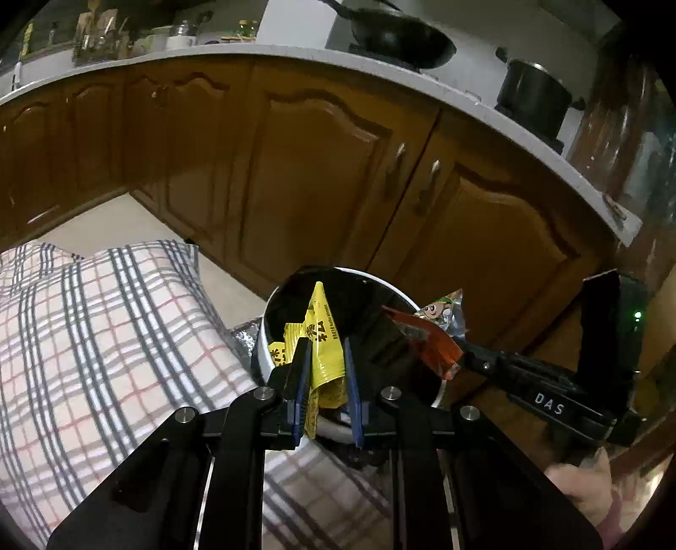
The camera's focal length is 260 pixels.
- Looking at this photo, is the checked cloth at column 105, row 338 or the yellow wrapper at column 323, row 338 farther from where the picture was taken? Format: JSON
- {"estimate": "checked cloth"}
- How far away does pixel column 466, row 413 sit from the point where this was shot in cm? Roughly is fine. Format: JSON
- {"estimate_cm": 6}
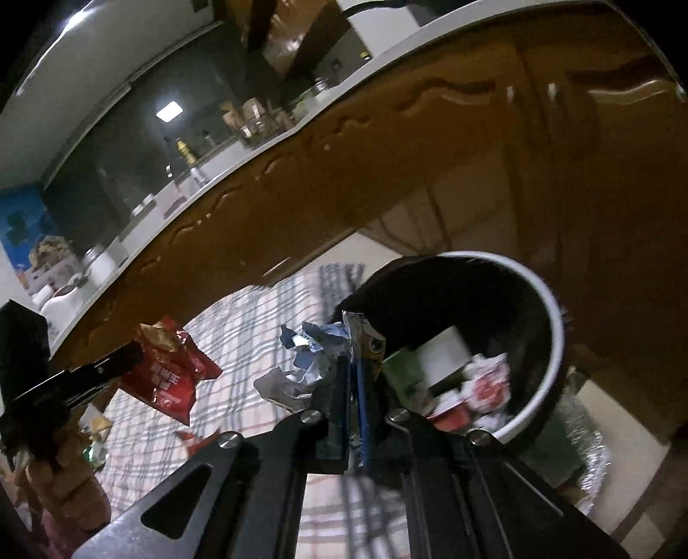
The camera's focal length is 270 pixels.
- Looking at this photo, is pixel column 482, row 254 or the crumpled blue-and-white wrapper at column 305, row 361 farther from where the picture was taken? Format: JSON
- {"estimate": "pixel column 482, row 254"}
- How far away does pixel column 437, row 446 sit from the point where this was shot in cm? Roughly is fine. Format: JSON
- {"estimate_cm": 6}
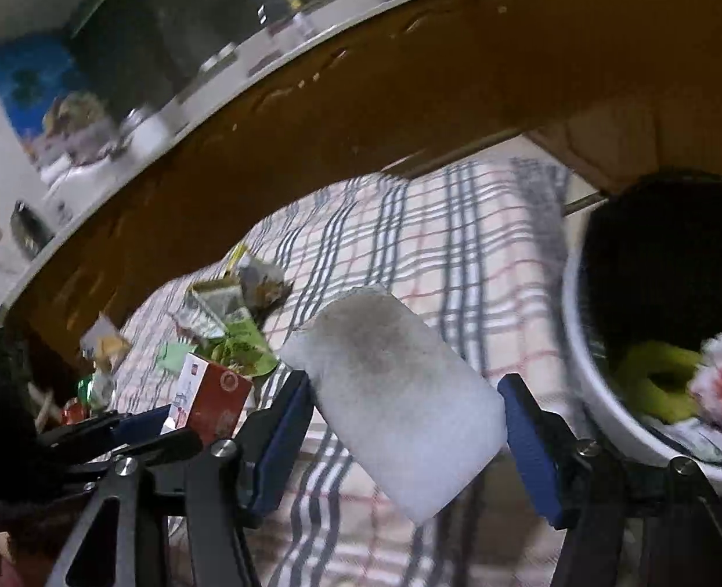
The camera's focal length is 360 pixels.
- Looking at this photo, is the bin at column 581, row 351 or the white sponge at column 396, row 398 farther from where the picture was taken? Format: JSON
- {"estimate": "bin"}
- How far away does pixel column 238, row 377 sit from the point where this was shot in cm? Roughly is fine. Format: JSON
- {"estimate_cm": 19}
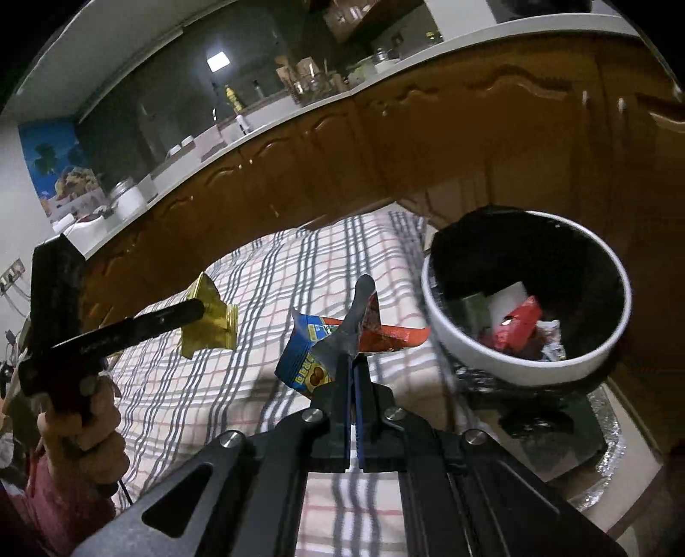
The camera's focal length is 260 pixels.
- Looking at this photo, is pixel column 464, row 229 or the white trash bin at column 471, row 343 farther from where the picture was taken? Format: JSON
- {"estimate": "pixel column 464, row 229"}
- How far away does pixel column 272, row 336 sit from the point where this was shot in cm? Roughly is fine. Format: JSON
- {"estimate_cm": 29}
